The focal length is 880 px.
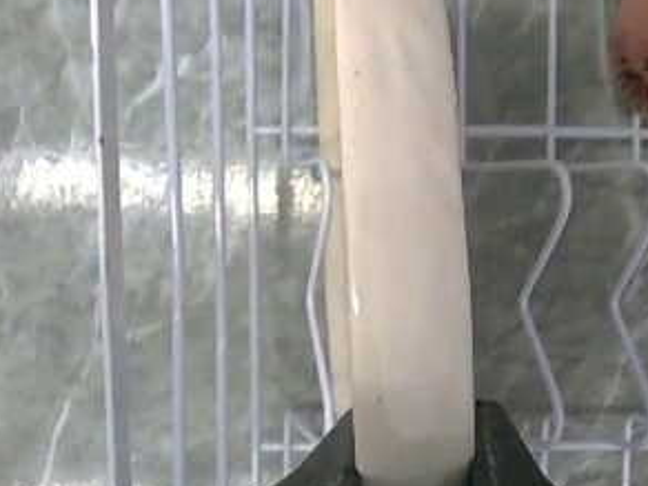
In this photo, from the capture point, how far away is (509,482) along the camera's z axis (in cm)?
10.0

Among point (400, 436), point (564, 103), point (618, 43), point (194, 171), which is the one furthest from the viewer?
point (194, 171)

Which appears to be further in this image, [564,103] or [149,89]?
[149,89]

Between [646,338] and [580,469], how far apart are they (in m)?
0.056

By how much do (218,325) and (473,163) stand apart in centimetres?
11.3

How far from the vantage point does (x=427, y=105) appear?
111 millimetres

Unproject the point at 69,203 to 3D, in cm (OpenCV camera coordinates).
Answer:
(-9.3, -1.4, 34.5)

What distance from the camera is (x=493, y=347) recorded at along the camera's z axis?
1.053ft

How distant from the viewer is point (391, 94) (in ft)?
0.362

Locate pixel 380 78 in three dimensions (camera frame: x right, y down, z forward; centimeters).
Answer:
(0.7, -2.0, 11.1)

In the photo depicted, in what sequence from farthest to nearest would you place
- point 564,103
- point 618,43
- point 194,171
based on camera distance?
1. point 194,171
2. point 564,103
3. point 618,43

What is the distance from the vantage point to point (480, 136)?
32.2 cm

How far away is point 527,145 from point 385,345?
228 mm

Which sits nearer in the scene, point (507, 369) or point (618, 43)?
point (618, 43)

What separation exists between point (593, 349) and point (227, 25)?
0.180 m

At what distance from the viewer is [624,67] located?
27.1 cm

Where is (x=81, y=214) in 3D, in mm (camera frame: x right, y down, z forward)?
(-89, -10, 344)

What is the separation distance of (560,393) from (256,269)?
0.403 feet

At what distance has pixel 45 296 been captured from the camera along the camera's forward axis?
347 millimetres

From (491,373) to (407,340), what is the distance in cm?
22.4

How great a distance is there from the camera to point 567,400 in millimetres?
317

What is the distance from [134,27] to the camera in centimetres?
34.1

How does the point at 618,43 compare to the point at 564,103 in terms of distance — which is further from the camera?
the point at 564,103
